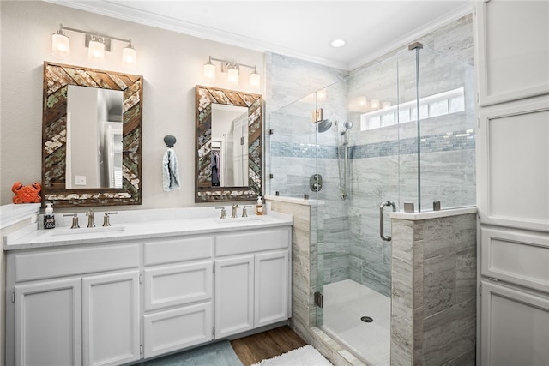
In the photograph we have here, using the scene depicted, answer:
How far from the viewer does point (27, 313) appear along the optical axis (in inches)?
64.4

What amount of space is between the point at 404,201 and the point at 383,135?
0.68m

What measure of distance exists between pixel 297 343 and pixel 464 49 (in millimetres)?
2746

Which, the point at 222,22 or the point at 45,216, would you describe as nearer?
the point at 45,216

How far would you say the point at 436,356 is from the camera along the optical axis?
153cm

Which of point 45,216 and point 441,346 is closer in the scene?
point 441,346

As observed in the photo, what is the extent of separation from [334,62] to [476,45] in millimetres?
1829

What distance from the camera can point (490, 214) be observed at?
65.7 inches

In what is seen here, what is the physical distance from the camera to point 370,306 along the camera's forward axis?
95.8 inches

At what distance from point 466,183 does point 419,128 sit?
0.49 m

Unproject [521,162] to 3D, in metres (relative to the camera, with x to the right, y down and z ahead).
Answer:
(1.35, -0.11, 1.53)

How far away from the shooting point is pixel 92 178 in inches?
88.5

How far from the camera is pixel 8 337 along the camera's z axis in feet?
5.24

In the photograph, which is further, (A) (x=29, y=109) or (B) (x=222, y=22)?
(B) (x=222, y=22)

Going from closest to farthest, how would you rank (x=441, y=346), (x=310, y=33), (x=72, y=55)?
(x=441, y=346), (x=72, y=55), (x=310, y=33)

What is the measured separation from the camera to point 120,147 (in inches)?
92.3

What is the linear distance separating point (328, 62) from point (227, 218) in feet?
7.16

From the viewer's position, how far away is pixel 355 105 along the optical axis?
2271 millimetres

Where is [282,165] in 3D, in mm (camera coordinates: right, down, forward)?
(84, -186, 2889)

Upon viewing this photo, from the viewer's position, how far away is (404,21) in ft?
8.27

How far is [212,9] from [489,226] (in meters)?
2.59

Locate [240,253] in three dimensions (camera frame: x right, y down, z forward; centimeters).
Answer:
(-27, 56, 222)

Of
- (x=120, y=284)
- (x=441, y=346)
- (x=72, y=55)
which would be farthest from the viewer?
(x=72, y=55)
